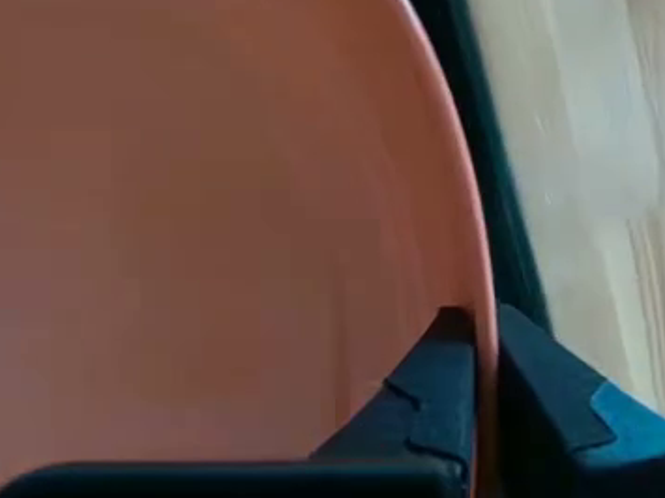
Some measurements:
Query: Pixel <562, 87> or pixel <394, 407>: which one is nearer the camera?
Result: pixel <394, 407>
Query: Pixel <662, 248> — depth? In cm, please. Just the number.
Result: 28.8
Query: between pixel <637, 384> and pixel <561, 36> which is further from camera
Result: pixel <637, 384>
Query: Distance of pixel <587, 186> from the lens? In cm, please. Just the number.
Result: 27.3
Query: Please determine how far apart pixel <587, 186> and pixel <626, 0> are. In cm, please. Just the number.
Result: 8.9
Query: How far apart, point to point, are pixel <561, 36> and pixel <637, 384>? In cm, please. Just the number.
Result: 17.9
Query: Camera distance of pixel <626, 0>? In cm, please. Just the number.
Result: 26.3
